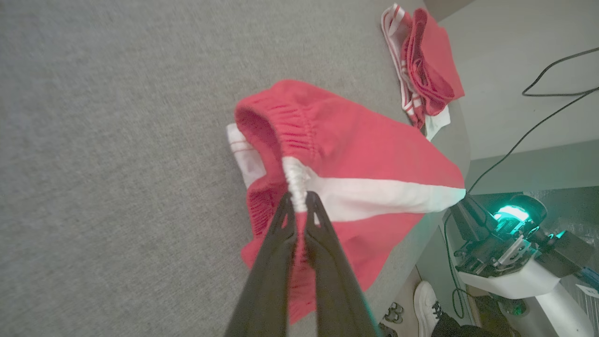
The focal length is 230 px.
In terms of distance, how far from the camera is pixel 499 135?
0.77 metres

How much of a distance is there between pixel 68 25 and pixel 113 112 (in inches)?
2.04

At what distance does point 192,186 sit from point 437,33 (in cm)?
36.3

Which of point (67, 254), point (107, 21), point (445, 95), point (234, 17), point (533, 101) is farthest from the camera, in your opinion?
point (533, 101)

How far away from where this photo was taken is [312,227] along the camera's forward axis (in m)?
0.08

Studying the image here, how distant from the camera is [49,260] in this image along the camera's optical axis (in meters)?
0.10

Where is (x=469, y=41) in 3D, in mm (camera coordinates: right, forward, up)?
(550, 714, 445)

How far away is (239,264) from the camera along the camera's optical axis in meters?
0.15

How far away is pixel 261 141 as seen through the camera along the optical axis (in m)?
0.12

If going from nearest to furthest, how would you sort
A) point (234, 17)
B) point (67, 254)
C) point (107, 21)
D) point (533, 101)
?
point (67, 254), point (107, 21), point (234, 17), point (533, 101)

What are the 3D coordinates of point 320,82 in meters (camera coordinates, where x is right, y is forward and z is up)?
(0.020, 0.214, 0.091)

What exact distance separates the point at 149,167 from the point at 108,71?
0.188ft

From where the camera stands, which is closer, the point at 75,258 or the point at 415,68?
the point at 75,258

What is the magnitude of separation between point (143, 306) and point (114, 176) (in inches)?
2.80

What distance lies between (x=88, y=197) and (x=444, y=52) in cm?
43.2

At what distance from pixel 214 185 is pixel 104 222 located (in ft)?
0.19

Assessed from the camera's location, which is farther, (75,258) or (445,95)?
(445,95)

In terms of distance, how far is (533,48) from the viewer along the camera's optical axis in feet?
2.01

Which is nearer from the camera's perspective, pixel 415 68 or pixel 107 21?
pixel 107 21

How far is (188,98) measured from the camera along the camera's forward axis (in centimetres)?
14.4

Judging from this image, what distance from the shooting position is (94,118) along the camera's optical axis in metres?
0.12

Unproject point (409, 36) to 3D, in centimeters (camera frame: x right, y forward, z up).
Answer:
(13.7, 27.9, 17.7)

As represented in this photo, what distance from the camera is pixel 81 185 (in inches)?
4.29
